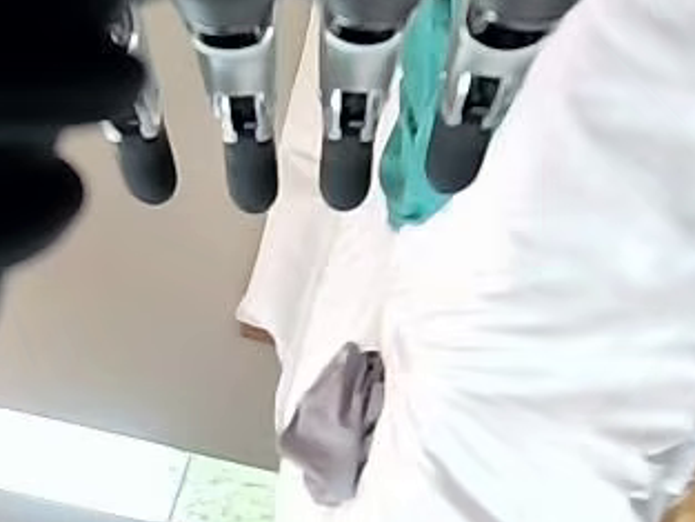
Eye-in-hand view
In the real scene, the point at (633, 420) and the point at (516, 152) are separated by 25.4 centimeters, point to point.
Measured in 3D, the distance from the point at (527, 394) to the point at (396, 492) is 14.2 centimeters.
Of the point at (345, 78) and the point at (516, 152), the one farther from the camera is the point at (516, 152).
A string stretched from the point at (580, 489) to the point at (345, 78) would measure 57.1 centimeters.
